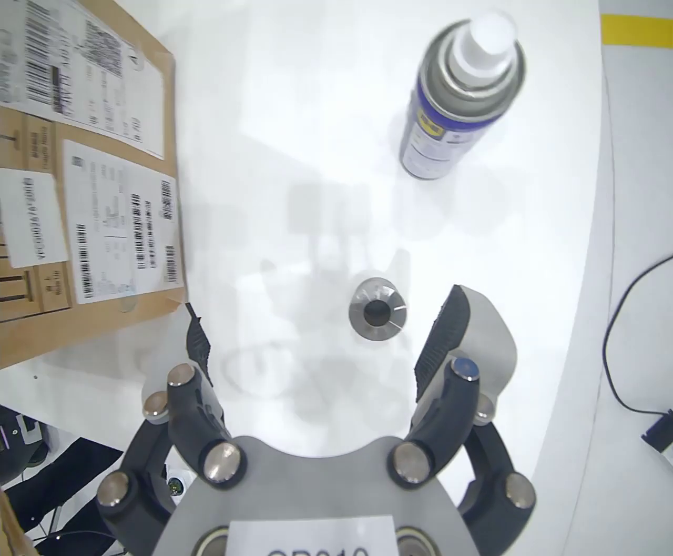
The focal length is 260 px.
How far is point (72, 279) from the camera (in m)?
0.148
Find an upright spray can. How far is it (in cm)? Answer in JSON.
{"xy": [461, 99], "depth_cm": 9.9}
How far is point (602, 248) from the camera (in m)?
0.663
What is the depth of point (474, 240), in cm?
20.1
